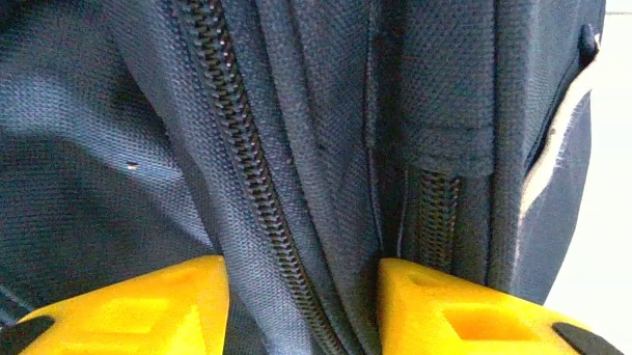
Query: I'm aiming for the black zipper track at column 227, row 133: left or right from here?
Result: left
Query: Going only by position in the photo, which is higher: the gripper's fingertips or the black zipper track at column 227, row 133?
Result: the black zipper track at column 227, row 133
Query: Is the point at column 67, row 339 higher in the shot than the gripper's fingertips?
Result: no
